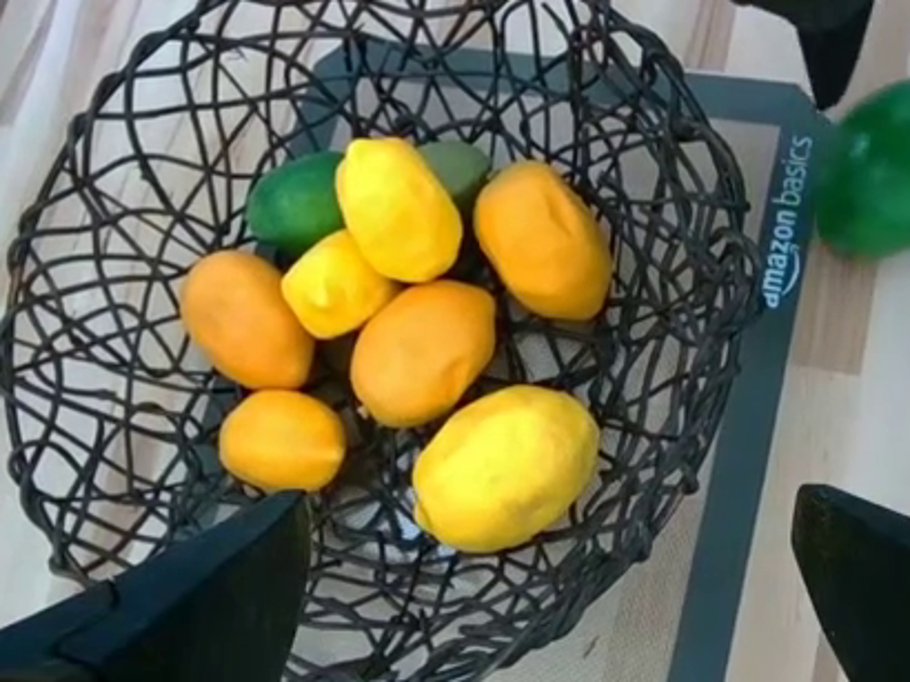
direction to move the orange fruit near (254,343) to reach the yellow fruit near (507,465), left or right: right
For the orange fruit near (254,343) versus the basket near (516,69) in the camera frame, the vertical direction is down.
Sliding the orange fruit near (254,343) over to the yellow fruit near (507,465) would move it in the image in this vertical direction: down.
Which way the orange fruit near (254,343) moves to reach the yellow lemon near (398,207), left or right in the image: right.
Vertical direction of the yellow fruit near (507,465) from the yellow lemon in the frame: down
